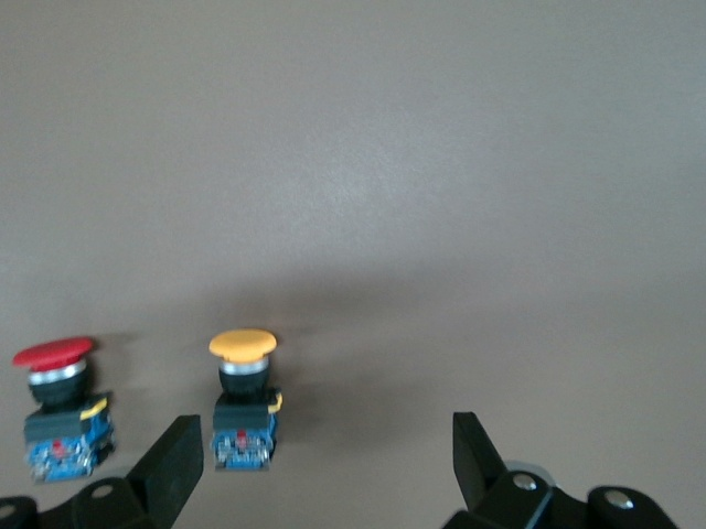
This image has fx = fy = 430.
The distance separating the spot at (332, 462) and the small yellow-capped push button at (244, 397) is roughly 3.1 inches.
From where the picture was taken, the small yellow-capped push button at (244, 397) is about 9.9 inches away.
The spot at (162, 358) has a depth from the camera of 10.7 inches.
The camera's distance to the spot at (653, 116) comes out to 10.7 inches.
The estimated depth of the spot at (74, 135) from the camera is 10.2 inches.
The distance between the lens and the spot at (82, 60) is 10.1 inches.
The camera's distance to the spot at (221, 400) comes out to 10.0 inches.
